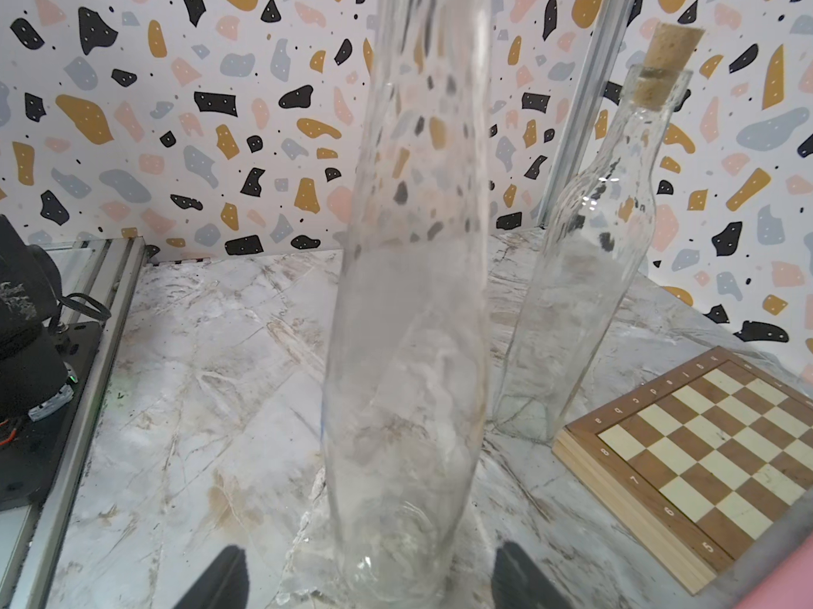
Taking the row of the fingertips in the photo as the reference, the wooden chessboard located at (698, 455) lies above it.
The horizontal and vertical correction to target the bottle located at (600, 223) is 138mm to the right and 40mm up.
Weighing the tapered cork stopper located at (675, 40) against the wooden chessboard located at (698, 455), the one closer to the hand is the tapered cork stopper.
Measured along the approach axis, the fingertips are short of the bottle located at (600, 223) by 184mm.
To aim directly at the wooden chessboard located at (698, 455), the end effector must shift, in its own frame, down.
